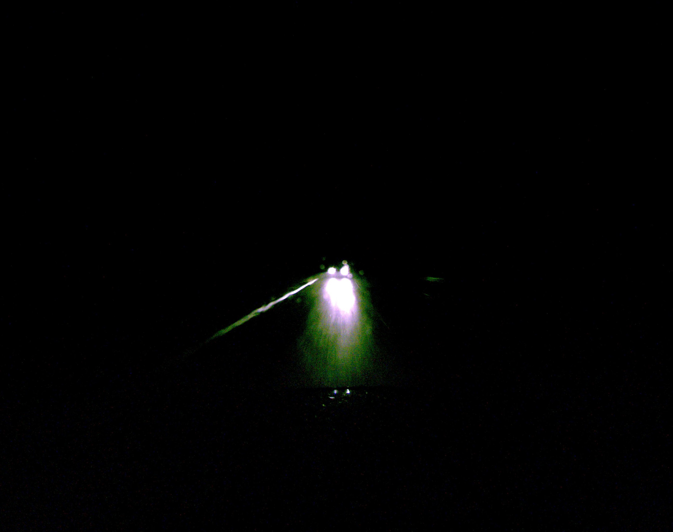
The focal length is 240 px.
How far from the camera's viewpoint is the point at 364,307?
30.2ft

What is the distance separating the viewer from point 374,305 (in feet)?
31.2

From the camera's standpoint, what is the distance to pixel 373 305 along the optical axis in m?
9.54

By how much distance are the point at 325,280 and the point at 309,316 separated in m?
15.7

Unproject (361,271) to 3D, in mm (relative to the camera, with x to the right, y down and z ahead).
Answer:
(4164, 406, 41187)

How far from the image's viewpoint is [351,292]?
45.4 feet

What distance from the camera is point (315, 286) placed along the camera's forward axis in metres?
18.5

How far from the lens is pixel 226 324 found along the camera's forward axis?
6372 millimetres

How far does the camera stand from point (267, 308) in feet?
29.6

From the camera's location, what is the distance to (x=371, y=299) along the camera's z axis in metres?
11.4

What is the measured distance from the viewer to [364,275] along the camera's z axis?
30612mm

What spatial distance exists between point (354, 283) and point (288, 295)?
8.56 m

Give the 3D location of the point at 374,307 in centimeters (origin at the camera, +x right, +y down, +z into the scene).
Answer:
(141, 151, 917)

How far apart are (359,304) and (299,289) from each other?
6459mm

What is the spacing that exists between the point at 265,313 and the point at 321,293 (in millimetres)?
5444

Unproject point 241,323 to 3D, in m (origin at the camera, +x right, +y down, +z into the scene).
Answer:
(-2.72, 1.55, 6.71)
